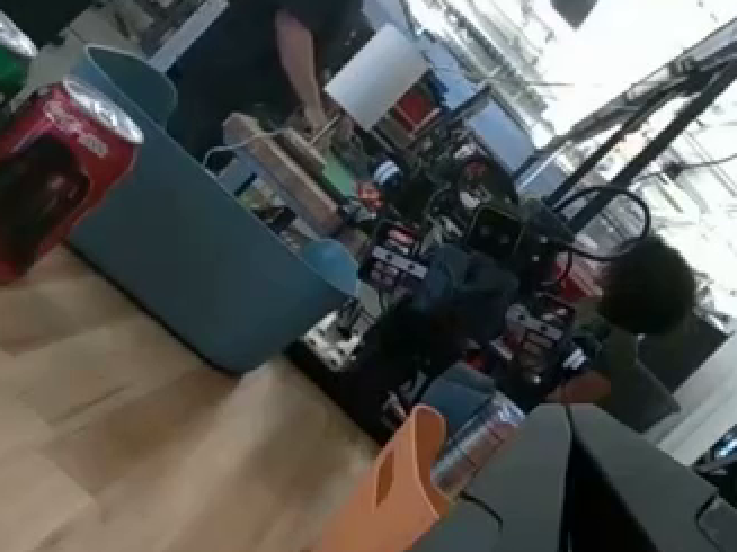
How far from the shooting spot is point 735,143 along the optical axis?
487.0 centimetres

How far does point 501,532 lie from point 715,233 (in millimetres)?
5516

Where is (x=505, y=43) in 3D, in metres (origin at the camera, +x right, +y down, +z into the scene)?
(0.999, -1.667, 5.240)

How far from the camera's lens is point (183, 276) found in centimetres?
60.2

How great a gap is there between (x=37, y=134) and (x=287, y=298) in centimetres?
20.8

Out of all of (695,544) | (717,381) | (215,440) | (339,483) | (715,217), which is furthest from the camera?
(715,217)

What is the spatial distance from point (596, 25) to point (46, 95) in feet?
17.015

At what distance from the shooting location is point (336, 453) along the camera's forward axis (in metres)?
0.665

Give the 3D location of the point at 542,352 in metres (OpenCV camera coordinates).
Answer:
(0.146, 0.064, 0.598)

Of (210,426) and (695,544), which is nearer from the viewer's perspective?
(695,544)

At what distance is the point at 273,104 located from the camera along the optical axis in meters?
2.182

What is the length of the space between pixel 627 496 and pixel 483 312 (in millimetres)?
529

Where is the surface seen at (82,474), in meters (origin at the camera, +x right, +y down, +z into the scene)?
(-0.146, 0.104, 0.409)

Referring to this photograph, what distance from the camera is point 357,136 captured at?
206.5 cm

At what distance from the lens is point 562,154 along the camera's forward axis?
500.3 cm

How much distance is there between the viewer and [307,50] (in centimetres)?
210.9

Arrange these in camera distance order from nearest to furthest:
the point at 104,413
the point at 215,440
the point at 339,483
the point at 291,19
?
1. the point at 104,413
2. the point at 215,440
3. the point at 339,483
4. the point at 291,19

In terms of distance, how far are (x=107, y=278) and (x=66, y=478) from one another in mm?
241

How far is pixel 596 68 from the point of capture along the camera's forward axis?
5106mm

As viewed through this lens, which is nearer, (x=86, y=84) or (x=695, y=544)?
(x=695, y=544)

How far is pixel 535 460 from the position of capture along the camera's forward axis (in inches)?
3.16

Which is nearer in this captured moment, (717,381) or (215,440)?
(215,440)

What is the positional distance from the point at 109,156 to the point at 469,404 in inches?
14.40
